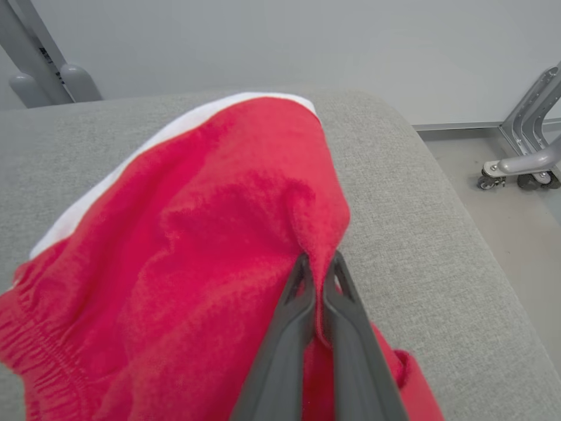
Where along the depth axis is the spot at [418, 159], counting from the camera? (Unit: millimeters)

249 mm.

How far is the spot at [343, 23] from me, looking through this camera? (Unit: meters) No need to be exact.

0.49 m.

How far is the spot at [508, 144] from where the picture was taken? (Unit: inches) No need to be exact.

27 in.

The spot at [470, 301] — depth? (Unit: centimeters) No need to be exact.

17 cm.

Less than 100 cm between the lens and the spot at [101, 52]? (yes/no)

Yes.

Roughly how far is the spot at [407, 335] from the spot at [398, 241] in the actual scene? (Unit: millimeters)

63 mm.

